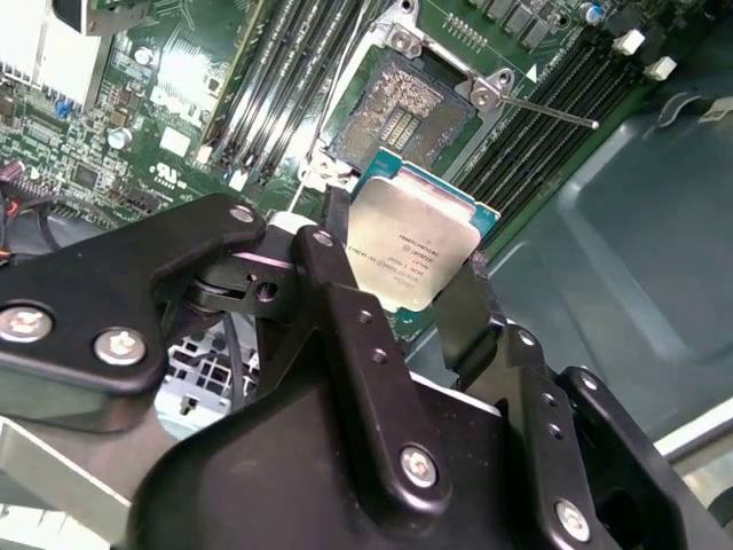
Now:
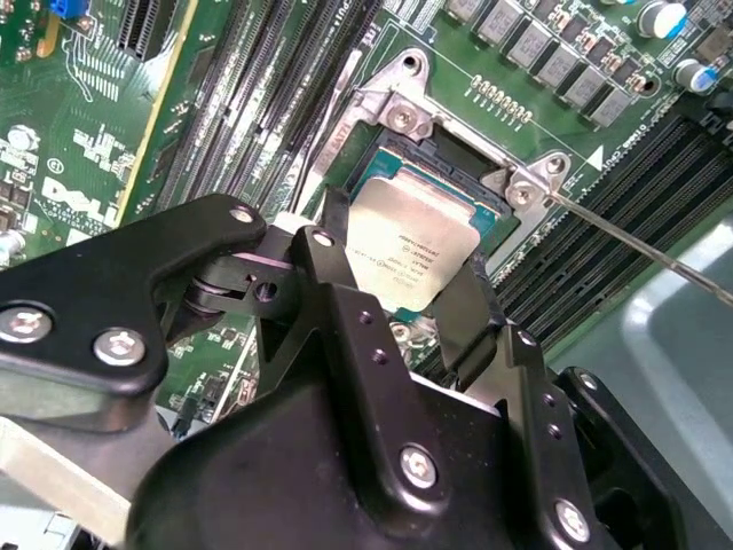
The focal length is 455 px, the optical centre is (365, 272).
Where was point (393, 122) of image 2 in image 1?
[395, 43]
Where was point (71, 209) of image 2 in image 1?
[169, 111]
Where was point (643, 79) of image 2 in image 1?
[558, 16]
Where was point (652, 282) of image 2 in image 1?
[579, 170]
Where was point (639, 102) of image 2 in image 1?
[558, 33]
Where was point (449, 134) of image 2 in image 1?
[432, 53]
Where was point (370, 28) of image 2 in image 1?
out of view
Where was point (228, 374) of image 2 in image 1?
hidden
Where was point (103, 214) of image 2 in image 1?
[191, 115]
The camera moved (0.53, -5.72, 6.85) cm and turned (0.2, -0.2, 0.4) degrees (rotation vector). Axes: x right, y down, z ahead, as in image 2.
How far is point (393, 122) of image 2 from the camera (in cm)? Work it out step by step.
Match in image 1: (395, 43)
Lens distortion: small
Without the rotation = (395, 43) rotated by (-0.2, 0.2, -0.4) degrees = (395, 45)
Shift in y = 45 − 122 = -77 px
Pixels from centre = 45 − 272 = -227 px
Depth = (focal length × move down − pixels from centre × move ahead) / shift = (455 × (-5.72) − (-227) × 6.85) / (-77) = (-2602.6 − (-1554.95)) / (-77) = -1047.65 / (-77) = 13.6 cm
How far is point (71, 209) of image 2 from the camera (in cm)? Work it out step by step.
Match in image 1: (169, 111)
Lens distortion: small
Without the rotation = (169, 111) rotated by (-0.2, 0.2, -0.4) degrees = (170, 114)
Shift in x = 170 − 71 = 99 px
Pixels from centre = 170 − 365 = -195 px
Depth = (focal length × move right − pixels from centre × move ahead) / shift = (455 × 0.53 − (-195) × 6.85) / 99 = (241.15 − (-1335.75)) / 99 = 1576.9 / 99 = 15.9 cm
